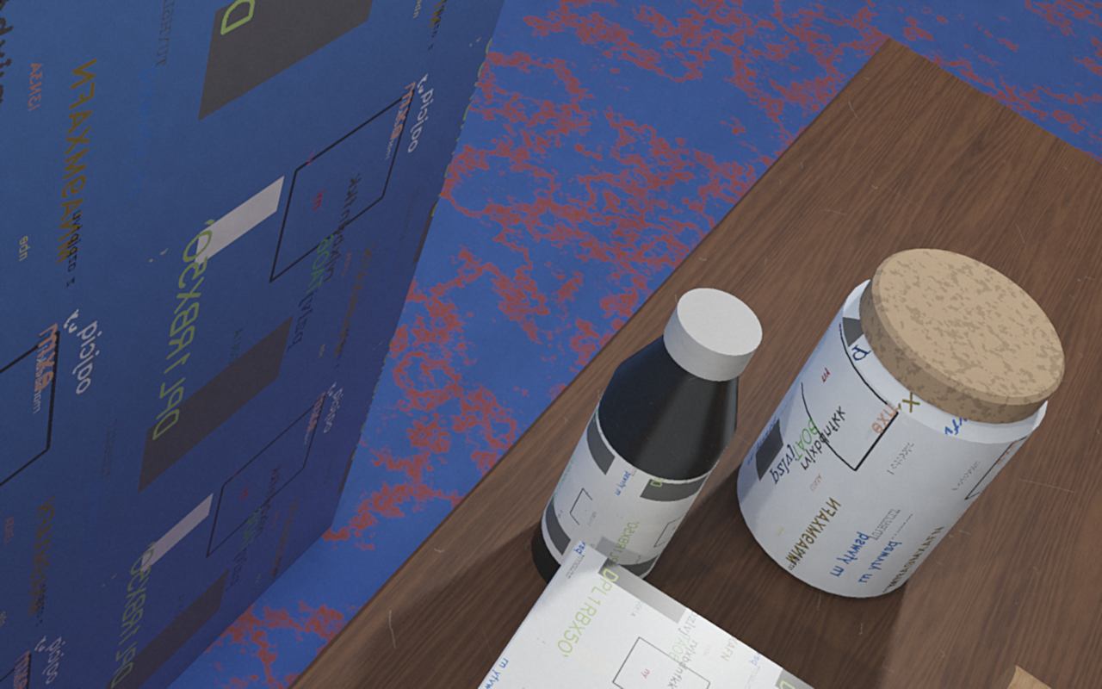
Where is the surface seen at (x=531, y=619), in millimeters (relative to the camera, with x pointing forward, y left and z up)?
(468, 6, -90)

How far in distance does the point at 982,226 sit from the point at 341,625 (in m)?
0.89

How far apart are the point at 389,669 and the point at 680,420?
13.8cm

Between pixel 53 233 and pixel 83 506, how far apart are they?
0.29 m

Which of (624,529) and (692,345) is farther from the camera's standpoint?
(624,529)

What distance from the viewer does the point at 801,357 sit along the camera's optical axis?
69.1 centimetres

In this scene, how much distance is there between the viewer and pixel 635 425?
487 millimetres

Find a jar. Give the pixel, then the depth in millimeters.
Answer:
(899, 421), 521 millimeters

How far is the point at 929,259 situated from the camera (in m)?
0.55

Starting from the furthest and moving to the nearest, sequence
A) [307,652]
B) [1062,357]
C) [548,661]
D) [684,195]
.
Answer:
[684,195] > [307,652] > [1062,357] > [548,661]

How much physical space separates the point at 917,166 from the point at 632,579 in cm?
43.4

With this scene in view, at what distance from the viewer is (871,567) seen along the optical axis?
574 mm

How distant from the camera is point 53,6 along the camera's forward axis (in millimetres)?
620

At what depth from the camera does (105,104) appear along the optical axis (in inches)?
27.53

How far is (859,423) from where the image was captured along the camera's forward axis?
53.3cm

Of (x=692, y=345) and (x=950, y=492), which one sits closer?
(x=692, y=345)

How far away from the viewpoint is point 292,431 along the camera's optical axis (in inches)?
49.34

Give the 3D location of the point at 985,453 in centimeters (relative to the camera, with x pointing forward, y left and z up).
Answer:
(52.5, -15.9, -4.0)
